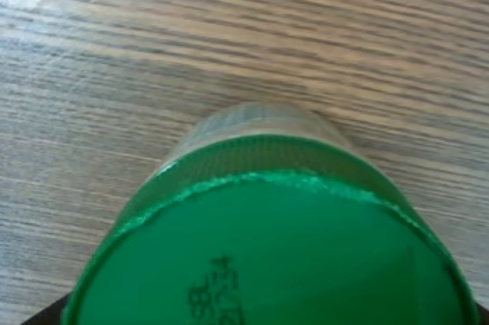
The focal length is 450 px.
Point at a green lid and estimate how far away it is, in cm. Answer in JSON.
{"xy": [270, 283], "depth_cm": 6.7}
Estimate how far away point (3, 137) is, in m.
0.146
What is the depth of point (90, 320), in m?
0.067
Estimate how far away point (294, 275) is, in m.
0.066
